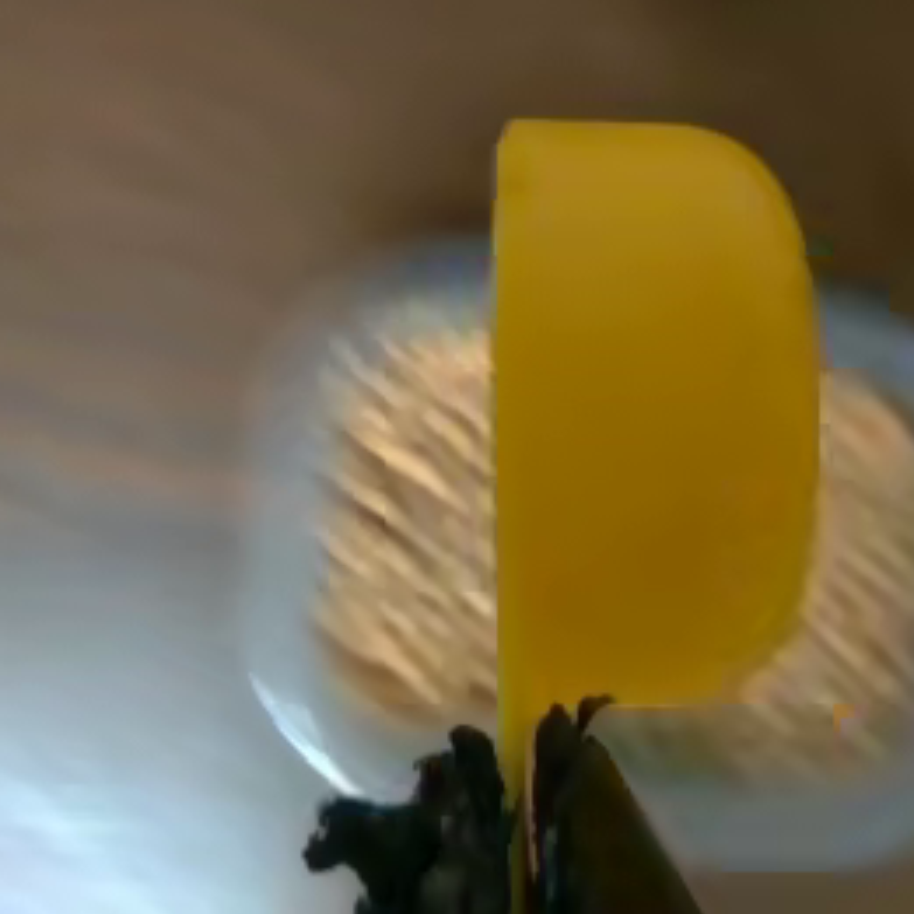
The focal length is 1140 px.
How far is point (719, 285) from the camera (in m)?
0.102
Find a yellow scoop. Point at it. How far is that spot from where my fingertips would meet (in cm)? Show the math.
Where the fingertips would meet: pixel (484, 848), depth ≈ 9.5 cm
Yellow scoop: pixel (649, 292), depth ≈ 10.1 cm
Forward = object depth - fingertip depth = 10.1 - 9.5 = 0.6 cm
Right of the fingertips ≈ 1.5 cm
Down from the fingertips ≈ -4.7 cm
Straight-line distance = sqrt(forward^2 + right^2 + down^2) = sqrt(0.6^2 + 1.5^2 + (-4.7)^2) = 5.0 cm
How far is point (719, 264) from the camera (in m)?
0.103
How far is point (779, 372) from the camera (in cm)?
10.1
